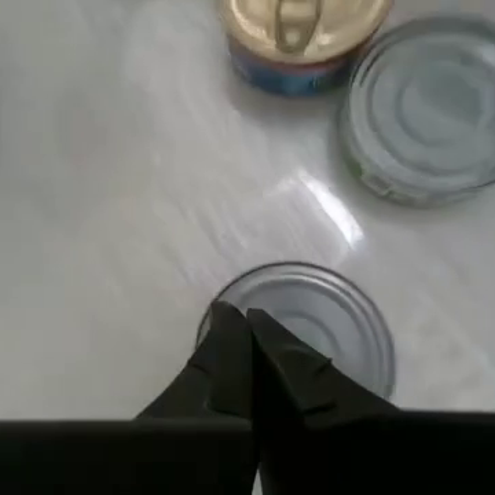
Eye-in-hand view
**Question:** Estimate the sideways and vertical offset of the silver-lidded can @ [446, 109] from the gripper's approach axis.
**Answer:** Right 99 mm, then up 45 mm.

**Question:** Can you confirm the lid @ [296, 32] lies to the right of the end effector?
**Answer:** Yes.

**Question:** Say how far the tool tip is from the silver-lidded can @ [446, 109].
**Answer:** ~158 mm.

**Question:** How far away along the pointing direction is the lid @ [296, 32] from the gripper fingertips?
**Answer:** ~132 mm.

